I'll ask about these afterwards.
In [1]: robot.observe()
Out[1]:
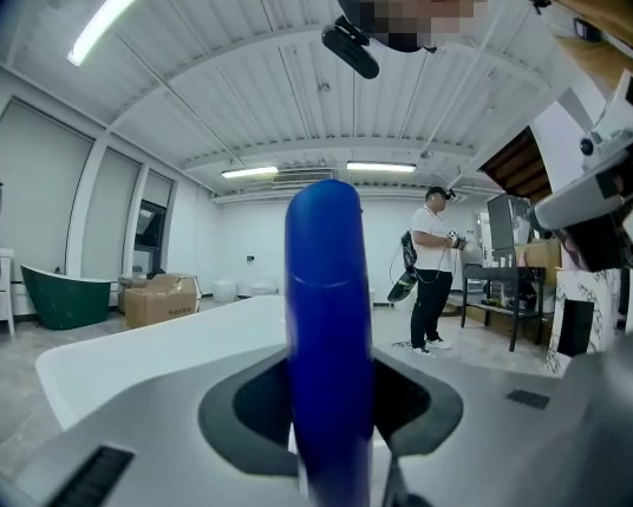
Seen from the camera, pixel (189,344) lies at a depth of 0.66 meters.
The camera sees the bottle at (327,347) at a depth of 0.07 meters.
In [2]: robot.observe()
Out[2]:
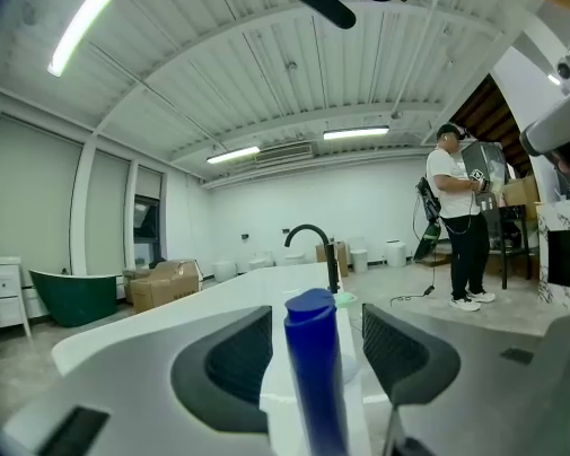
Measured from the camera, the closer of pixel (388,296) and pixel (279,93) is pixel (388,296).
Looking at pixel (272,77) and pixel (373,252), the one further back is pixel (373,252).
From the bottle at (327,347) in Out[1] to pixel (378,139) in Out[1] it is 3.14 meters.
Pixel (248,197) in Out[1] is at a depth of 4.07 meters.
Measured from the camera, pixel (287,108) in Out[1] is 2.00 meters away.
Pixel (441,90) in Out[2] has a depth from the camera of 1.52 meters.
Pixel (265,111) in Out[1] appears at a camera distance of 2.04 meters.
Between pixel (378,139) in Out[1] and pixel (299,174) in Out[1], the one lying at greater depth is pixel (299,174) in Out[1].
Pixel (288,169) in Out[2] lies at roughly 3.93 meters from the camera.
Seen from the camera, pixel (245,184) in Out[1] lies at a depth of 4.13 meters.
